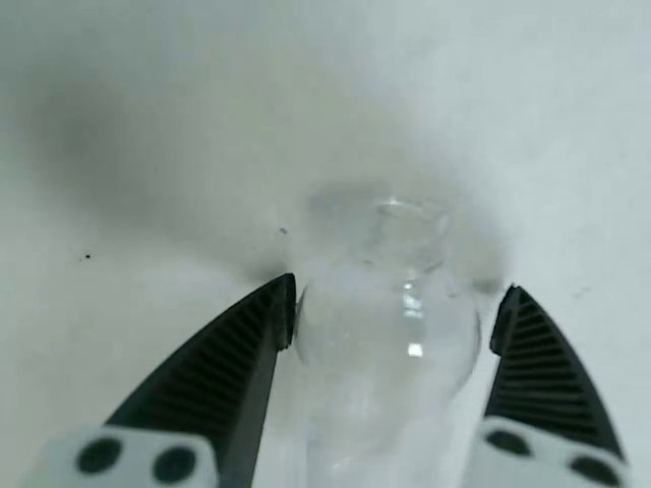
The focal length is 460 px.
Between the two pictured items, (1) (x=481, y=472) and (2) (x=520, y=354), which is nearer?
(1) (x=481, y=472)

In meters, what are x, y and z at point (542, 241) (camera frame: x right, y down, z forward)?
(0.058, -0.001, 0.129)

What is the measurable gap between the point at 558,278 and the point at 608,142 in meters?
0.040

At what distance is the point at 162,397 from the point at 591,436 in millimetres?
79

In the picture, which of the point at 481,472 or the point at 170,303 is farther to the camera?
the point at 170,303

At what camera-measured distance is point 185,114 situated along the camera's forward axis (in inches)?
4.61

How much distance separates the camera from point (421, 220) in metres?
0.128

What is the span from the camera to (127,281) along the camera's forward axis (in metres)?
0.141

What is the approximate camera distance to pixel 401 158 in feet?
0.395

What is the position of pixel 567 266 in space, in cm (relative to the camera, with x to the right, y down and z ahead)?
(6.7, 0.6, 13.3)

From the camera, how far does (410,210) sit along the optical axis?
12.7 centimetres

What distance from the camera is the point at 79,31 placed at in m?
0.109

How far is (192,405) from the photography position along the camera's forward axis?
8.8 centimetres

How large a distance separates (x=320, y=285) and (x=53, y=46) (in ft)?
0.304

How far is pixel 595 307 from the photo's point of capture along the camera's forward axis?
0.138 m

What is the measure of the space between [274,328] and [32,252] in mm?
79

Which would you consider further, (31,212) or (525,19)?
(31,212)

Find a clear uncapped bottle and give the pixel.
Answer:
(387, 325)
